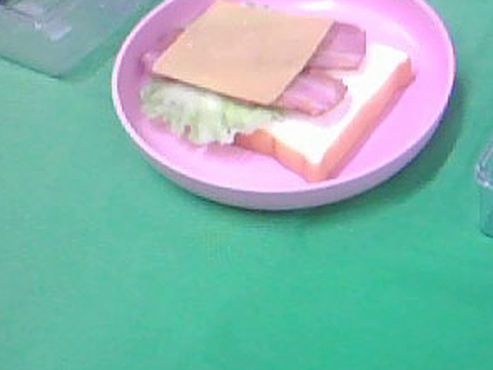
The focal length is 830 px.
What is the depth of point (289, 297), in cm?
43.7
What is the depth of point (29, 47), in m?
0.559
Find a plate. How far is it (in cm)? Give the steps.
Pixel: (236, 176)
Opposite edges: (117, 113), (453, 57)
Span in the image = √((453 − 117)² + (113 − 57)²) = 341 px
Physical span ≈ 19.9 cm
Distance = focal length × physical span ÷ span in the image = 830 × 19.9 ÷ 341 = 48.4 cm
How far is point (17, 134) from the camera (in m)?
0.516
